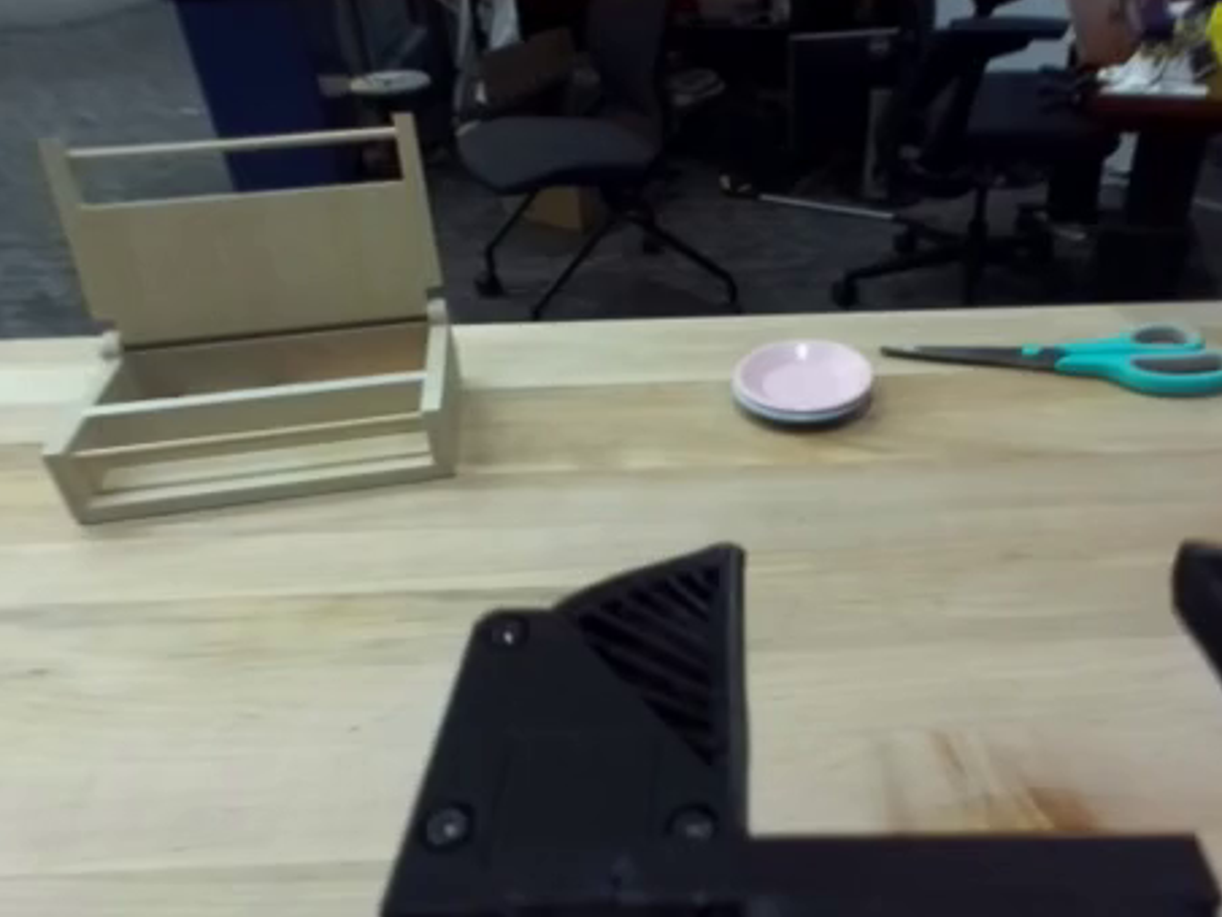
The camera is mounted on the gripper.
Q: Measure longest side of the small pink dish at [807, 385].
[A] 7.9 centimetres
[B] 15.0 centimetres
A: A
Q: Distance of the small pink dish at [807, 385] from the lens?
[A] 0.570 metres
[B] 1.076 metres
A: A
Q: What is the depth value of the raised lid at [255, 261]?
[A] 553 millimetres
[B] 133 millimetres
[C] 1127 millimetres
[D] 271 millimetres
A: A
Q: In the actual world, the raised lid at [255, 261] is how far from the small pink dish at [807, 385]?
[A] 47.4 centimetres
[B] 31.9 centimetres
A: B
